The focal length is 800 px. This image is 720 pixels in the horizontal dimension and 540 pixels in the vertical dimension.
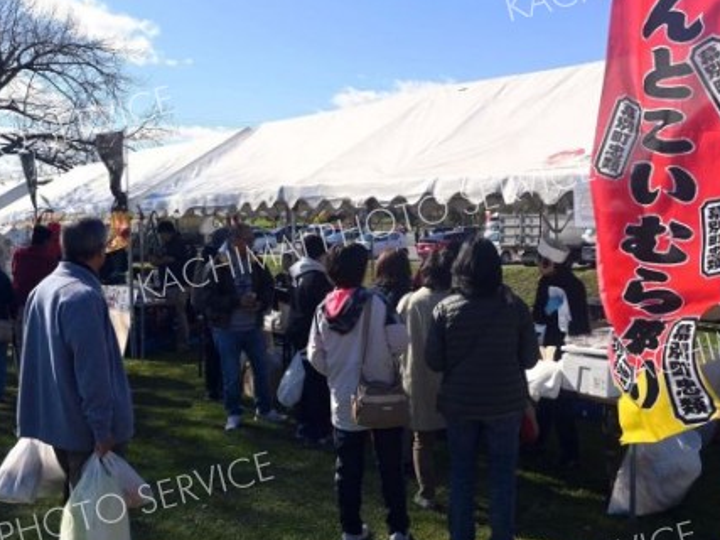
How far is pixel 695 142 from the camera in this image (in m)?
3.12

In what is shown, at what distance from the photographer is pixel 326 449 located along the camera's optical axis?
6.32 metres

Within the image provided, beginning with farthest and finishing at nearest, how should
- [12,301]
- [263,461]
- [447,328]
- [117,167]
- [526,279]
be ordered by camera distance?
[526,279]
[117,167]
[12,301]
[263,461]
[447,328]

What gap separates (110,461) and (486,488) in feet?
9.56

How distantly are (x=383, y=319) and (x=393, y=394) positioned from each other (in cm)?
41

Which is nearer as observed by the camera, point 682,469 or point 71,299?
point 71,299

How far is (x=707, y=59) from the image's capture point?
3.07 m

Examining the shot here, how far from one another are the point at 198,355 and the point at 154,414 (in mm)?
2992

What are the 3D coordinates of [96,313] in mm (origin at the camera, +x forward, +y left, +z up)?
(3145, 1027, -167)

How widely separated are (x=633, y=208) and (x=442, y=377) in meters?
1.51

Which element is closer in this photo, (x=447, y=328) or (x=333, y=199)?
(x=447, y=328)

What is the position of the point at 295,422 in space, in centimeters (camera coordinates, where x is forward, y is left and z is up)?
(700, 56, -133)

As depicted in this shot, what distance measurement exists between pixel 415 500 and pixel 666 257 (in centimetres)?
261

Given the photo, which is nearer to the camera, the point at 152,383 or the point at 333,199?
the point at 333,199

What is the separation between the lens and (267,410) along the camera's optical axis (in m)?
7.18

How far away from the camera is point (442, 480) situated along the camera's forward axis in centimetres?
552

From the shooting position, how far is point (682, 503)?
4.91 m

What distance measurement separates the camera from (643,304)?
10.7 feet

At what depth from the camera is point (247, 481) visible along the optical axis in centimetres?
570

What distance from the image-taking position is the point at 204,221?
16.9 meters

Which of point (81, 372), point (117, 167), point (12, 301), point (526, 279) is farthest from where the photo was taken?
point (526, 279)

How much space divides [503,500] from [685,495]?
1.63 m

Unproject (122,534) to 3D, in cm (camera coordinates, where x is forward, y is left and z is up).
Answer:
(321, 94, -104)
